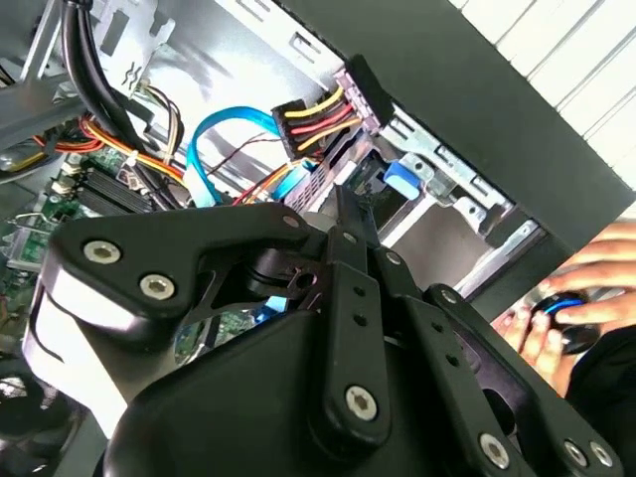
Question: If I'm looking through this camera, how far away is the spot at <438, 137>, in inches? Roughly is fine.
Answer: 6 in.

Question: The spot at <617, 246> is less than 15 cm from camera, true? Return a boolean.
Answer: False

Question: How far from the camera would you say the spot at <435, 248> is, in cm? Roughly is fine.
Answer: 26 cm.

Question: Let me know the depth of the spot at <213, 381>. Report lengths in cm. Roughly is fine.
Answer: 6 cm.

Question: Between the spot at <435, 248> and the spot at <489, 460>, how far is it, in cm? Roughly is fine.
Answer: 21 cm.

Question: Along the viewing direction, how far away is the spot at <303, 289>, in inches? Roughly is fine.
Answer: 4 in.

